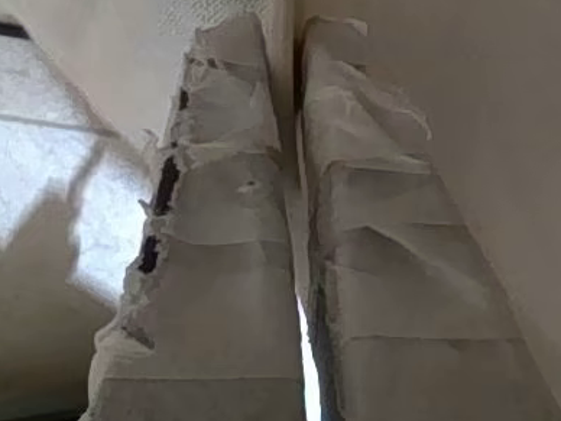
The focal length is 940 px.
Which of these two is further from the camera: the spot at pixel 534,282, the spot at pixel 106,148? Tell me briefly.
That's the spot at pixel 106,148.

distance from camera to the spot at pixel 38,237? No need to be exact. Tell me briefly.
It's roughly 61 cm from the lens.

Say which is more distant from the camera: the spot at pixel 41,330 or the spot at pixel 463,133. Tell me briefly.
Looks like the spot at pixel 41,330.

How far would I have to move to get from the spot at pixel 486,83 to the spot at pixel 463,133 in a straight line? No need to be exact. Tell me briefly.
About 1 cm, straight-line.

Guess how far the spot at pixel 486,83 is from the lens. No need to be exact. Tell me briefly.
18 cm, roughly.

